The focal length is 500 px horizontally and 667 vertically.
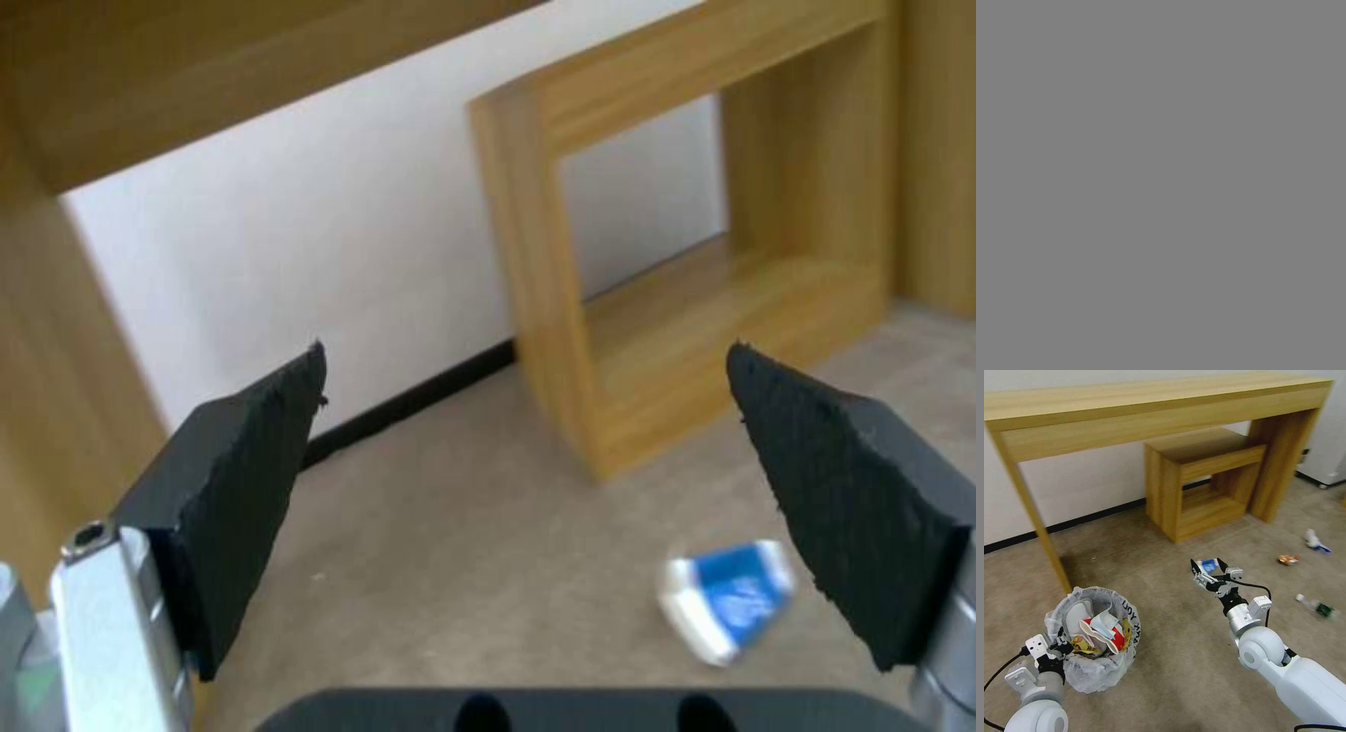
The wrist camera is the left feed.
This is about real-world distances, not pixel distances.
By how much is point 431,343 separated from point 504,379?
7.03 inches

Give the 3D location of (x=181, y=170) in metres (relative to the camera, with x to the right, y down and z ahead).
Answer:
(-0.594, -0.285, 0.940)

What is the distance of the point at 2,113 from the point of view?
1.558 feet

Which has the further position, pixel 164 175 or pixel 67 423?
pixel 164 175

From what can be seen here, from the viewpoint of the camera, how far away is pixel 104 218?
3.058 feet

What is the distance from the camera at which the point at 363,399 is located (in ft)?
3.693

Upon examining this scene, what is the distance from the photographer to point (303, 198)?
0.999m

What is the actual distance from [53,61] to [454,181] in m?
0.660

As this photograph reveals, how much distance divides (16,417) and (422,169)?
0.756m

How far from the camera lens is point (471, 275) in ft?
3.614

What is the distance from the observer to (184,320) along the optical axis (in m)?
1.013

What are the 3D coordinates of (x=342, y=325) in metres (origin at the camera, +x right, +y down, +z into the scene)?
(-0.321, -0.066, 1.078)

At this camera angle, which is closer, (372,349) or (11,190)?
(11,190)

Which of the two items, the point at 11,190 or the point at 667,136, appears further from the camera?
the point at 667,136

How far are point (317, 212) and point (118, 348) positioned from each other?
20.64 inches

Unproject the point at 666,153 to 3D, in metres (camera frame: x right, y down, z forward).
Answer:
(0.403, -0.359, 1.097)

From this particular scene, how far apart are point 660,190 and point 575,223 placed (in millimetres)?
204

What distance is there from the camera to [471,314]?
3.680 ft

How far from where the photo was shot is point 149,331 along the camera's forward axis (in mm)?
1004

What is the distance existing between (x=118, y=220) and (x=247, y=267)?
0.782ft

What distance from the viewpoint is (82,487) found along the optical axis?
452 mm
